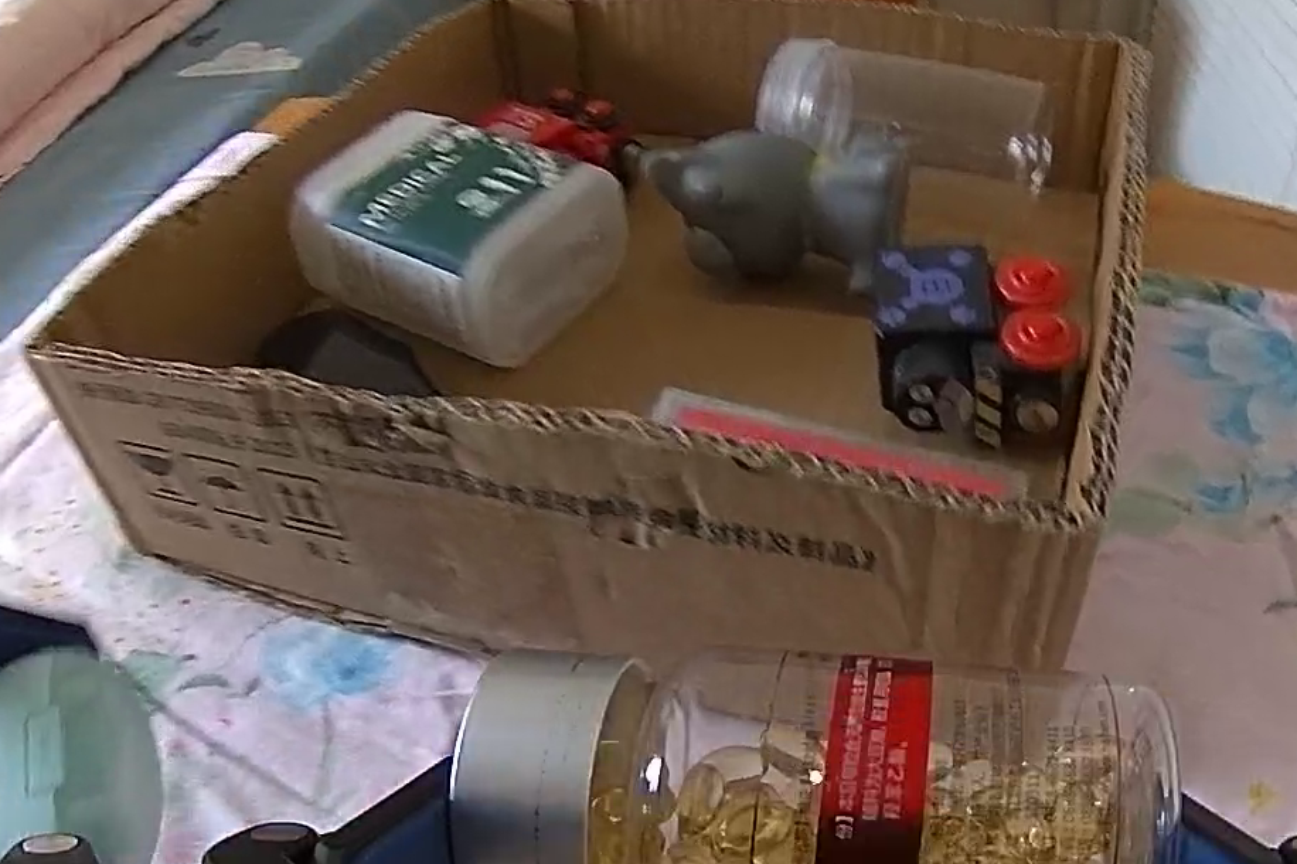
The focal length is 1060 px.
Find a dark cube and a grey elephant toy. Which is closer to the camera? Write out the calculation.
Dark cube: pixel (929, 293), depth ≈ 25.6 cm
Grey elephant toy: pixel (756, 199), depth ≈ 28.9 cm
Compare the depths: 25.6 < 28.9
Closer: dark cube
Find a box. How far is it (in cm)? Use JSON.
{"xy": [528, 504], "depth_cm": 19.1}
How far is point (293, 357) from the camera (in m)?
0.28
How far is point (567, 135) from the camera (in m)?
0.34
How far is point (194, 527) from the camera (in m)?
0.23
